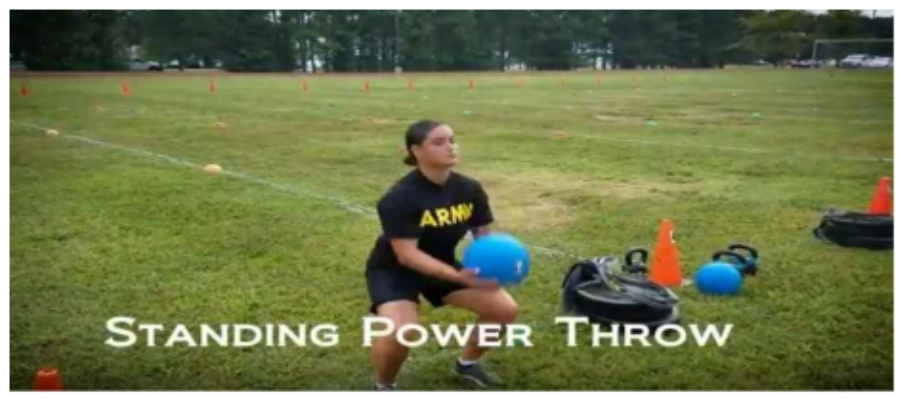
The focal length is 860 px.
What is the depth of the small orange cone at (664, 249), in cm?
449.6
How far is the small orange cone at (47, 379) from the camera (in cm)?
330.5
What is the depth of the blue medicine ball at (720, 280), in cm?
427.0
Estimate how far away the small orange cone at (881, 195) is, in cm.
522.7
